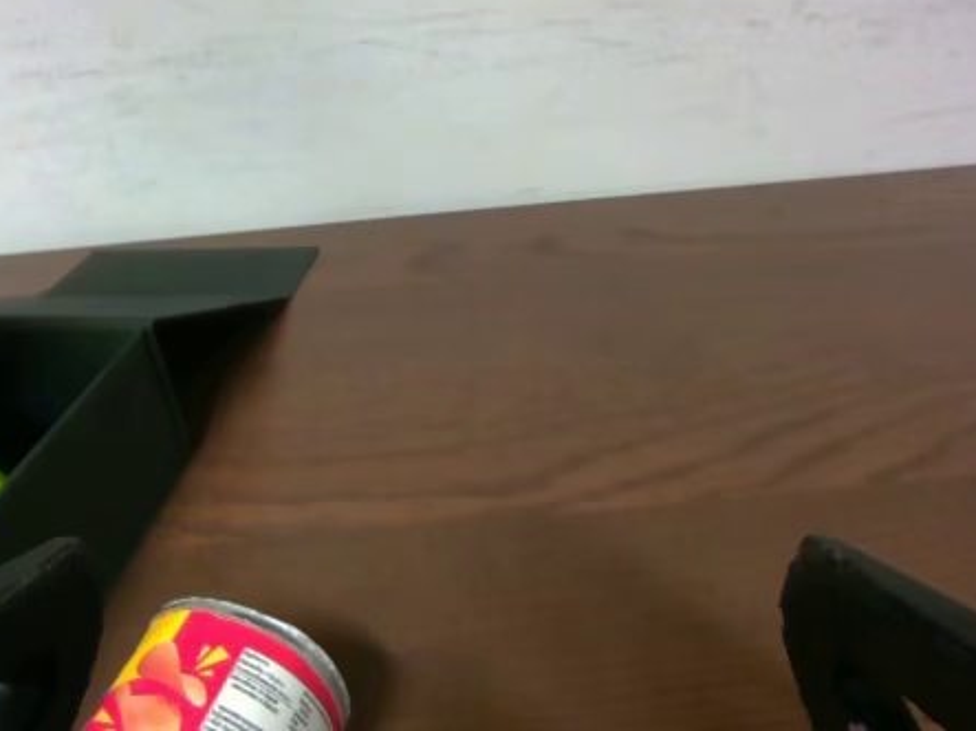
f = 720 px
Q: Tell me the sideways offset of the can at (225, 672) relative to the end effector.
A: I'd say 55 millimeters left.
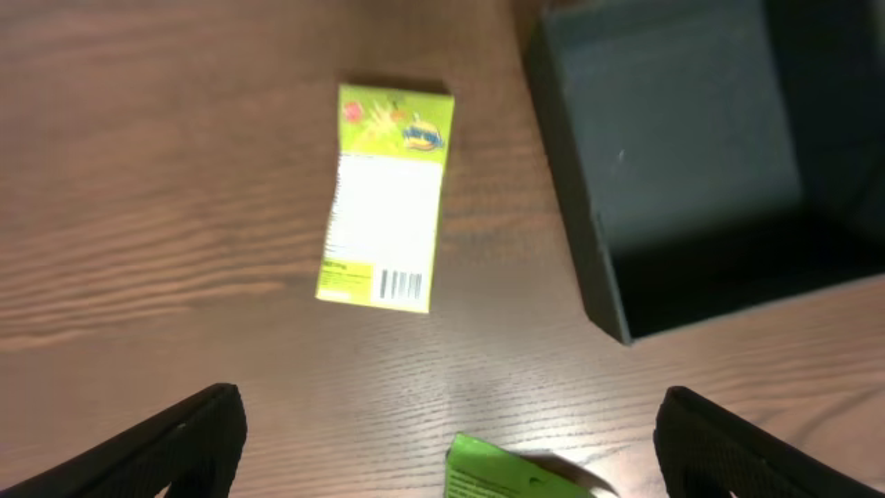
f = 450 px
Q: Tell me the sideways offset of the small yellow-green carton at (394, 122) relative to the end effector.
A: I'd say 34 millimeters left.
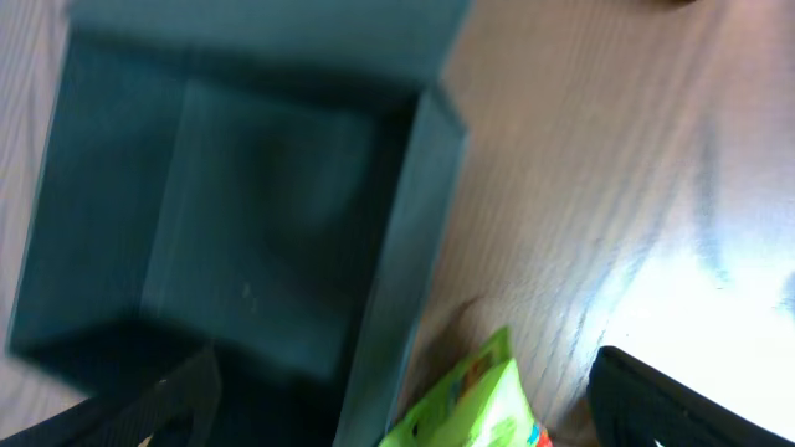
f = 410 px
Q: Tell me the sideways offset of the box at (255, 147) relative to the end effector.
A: I'd say 93 millimeters left.
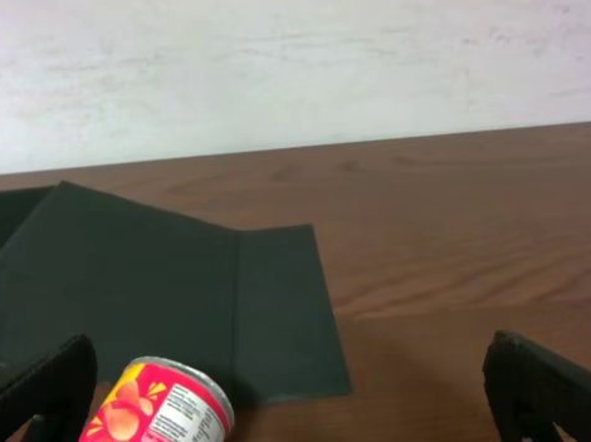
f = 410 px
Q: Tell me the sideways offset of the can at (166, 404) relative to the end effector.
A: I'd say 56 millimeters left.
